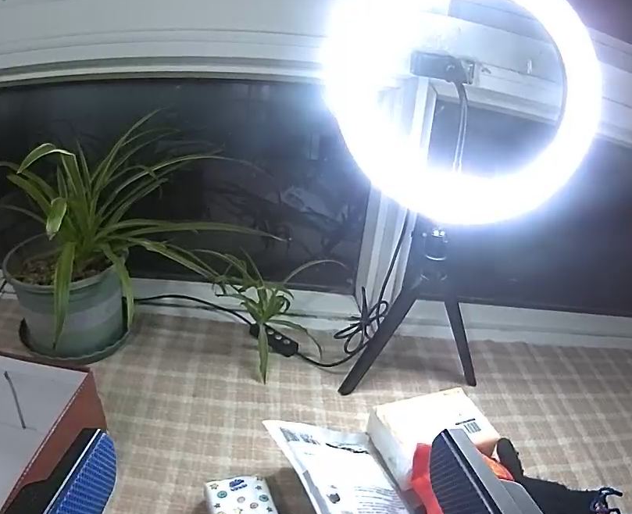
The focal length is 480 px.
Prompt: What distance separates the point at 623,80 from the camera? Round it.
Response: Depth: 47 centimetres.

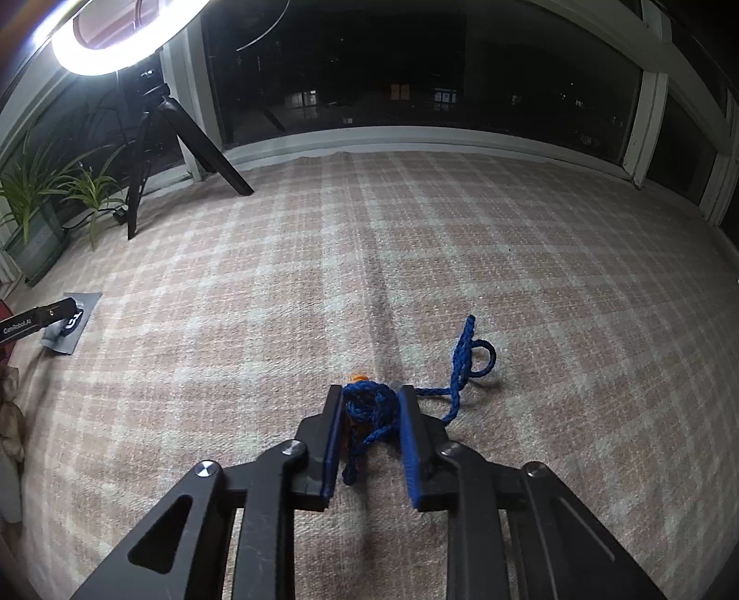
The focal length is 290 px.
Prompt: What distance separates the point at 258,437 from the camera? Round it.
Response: Depth: 12 centimetres.

